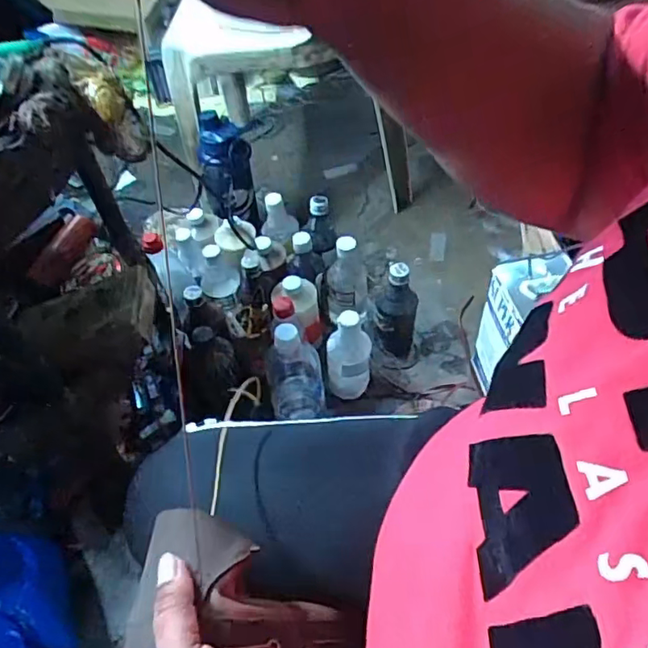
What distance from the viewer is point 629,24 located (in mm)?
261

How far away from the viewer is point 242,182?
39.54 inches

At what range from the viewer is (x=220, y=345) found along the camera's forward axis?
0.845 meters

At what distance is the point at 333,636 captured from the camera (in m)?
0.349

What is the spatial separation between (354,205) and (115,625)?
2.908 feet

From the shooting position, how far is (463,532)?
0.217m

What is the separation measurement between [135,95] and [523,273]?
1348 mm

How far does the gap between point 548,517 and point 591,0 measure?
95.5cm

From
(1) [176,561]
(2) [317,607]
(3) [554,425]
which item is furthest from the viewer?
(2) [317,607]

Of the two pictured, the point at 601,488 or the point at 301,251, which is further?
the point at 301,251

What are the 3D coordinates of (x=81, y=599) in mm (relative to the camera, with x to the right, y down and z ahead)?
(-316, 359, 726)

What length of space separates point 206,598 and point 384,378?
65.5 cm

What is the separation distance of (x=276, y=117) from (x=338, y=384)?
961 mm

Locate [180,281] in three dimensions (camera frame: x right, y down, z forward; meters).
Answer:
(-0.234, -0.069, 0.912)

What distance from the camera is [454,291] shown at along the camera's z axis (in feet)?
3.427

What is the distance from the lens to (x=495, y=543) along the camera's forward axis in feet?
0.641

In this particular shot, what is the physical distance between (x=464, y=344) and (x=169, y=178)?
0.650m

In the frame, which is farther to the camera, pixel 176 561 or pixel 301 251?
pixel 301 251

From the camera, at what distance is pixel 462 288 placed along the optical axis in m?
1.046

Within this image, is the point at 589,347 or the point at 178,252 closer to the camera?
the point at 589,347

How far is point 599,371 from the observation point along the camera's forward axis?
0.580 ft

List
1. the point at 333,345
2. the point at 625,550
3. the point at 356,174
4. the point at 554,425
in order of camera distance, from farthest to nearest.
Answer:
1. the point at 356,174
2. the point at 333,345
3. the point at 554,425
4. the point at 625,550

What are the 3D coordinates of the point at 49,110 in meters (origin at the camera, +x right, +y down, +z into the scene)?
(-0.242, -0.188, 0.490)
